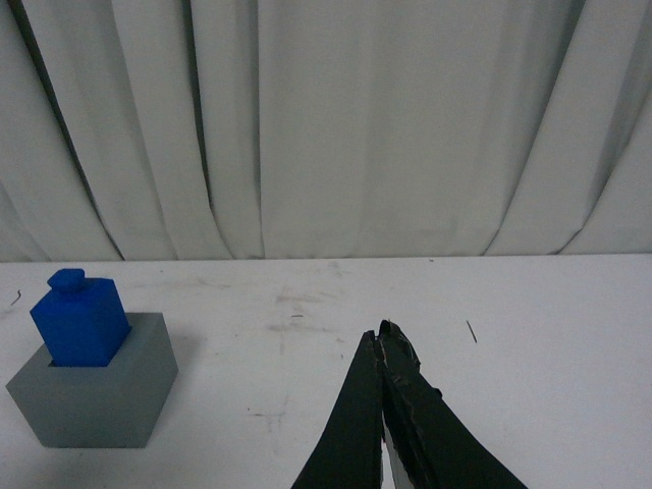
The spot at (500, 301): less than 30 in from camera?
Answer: yes
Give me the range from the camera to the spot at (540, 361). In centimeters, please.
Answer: approx. 44.6 cm
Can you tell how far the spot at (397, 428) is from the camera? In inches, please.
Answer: approx. 3.0 in
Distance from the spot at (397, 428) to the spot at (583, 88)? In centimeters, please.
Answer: approx. 52.8 cm
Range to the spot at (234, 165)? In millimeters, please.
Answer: approx. 511 mm
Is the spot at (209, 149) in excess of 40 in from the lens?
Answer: no
